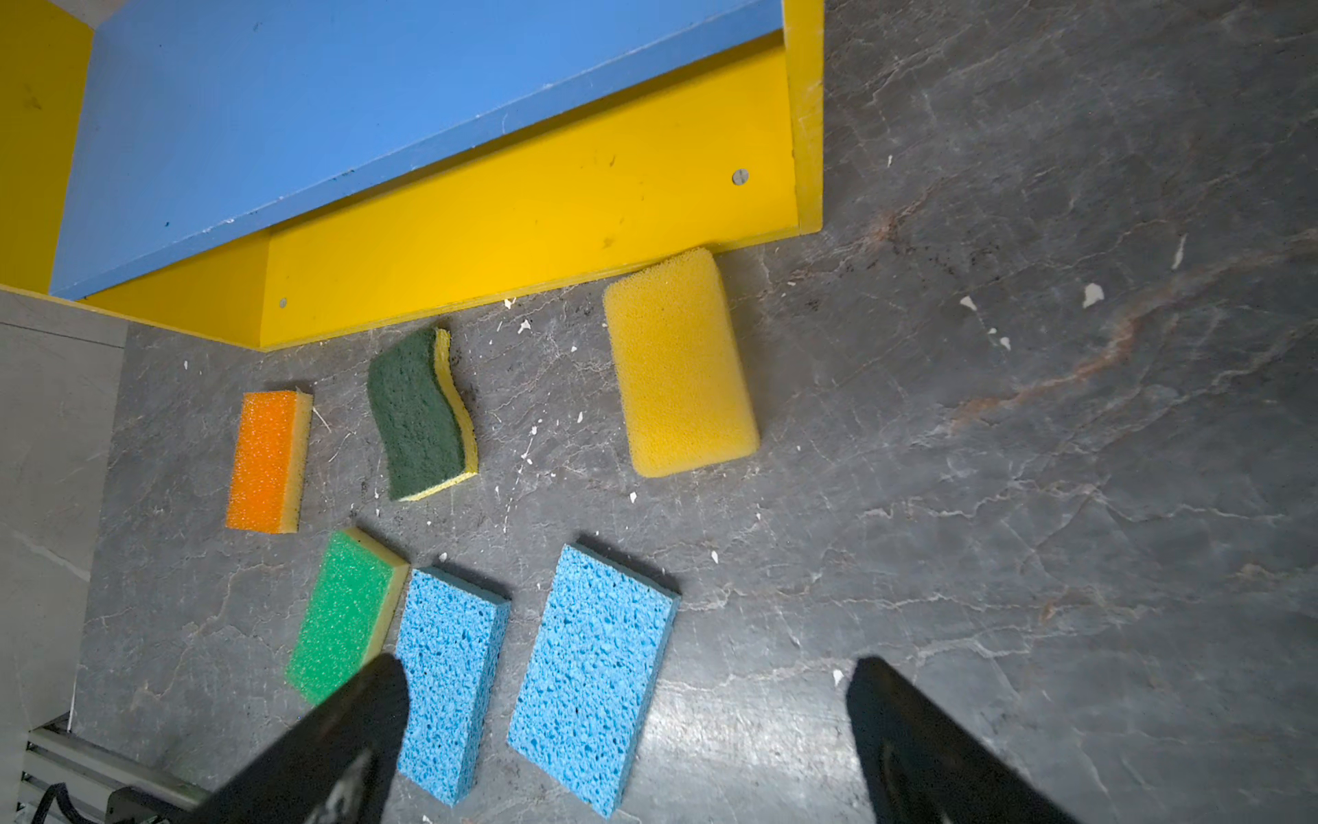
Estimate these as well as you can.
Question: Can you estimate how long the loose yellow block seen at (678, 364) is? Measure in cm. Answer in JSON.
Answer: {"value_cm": 11.3}

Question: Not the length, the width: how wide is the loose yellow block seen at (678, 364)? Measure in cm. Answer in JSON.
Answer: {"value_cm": 7.0}

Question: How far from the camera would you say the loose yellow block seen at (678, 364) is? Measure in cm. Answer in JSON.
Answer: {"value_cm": 25.9}

